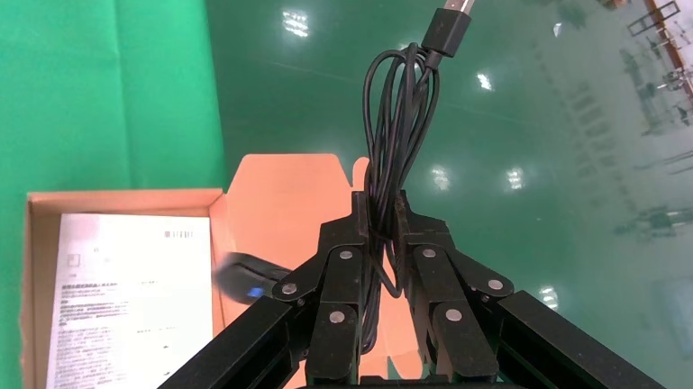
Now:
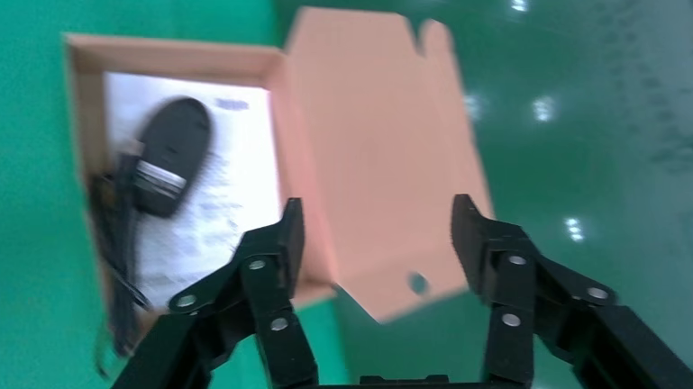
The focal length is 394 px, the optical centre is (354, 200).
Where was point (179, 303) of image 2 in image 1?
on the gripper
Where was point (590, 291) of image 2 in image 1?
on the gripper
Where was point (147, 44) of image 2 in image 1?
[101, 191]
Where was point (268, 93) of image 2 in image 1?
[210, 221]
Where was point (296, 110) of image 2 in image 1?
[231, 242]
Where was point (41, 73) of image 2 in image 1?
[2, 219]
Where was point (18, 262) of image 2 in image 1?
out of view
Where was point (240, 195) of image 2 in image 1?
[175, 318]
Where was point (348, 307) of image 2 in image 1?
out of view
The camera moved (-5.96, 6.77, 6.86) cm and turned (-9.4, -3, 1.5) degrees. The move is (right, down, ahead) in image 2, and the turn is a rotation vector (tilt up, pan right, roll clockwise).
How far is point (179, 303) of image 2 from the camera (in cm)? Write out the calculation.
Same point in image 1: it moves with the camera, so can't triangulate
Depth ≈ 9.9 cm
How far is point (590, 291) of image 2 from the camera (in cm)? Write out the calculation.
Same point in image 1: it moves with the camera, so can't triangulate
Depth ≈ 10.3 cm
